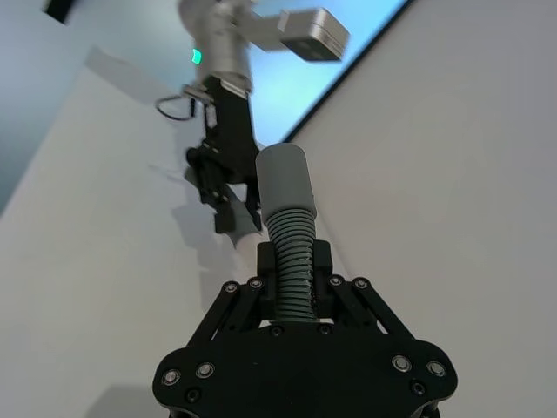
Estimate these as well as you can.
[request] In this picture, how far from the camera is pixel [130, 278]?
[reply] about 33.2 cm
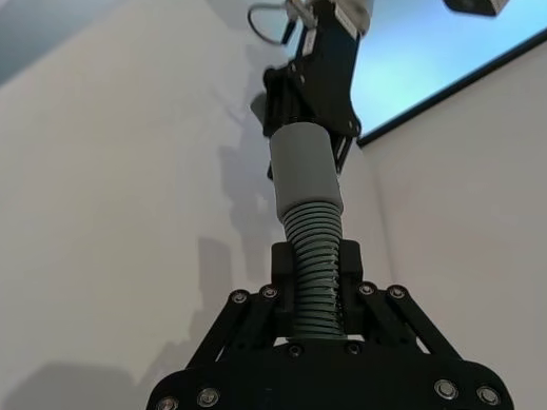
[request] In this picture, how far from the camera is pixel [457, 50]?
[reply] about 75.5 cm
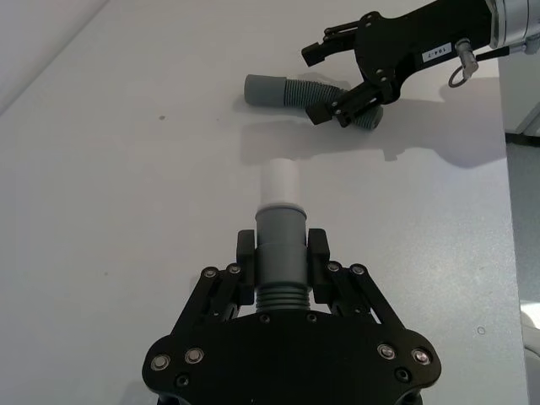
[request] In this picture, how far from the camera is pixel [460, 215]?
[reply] about 25.2 cm
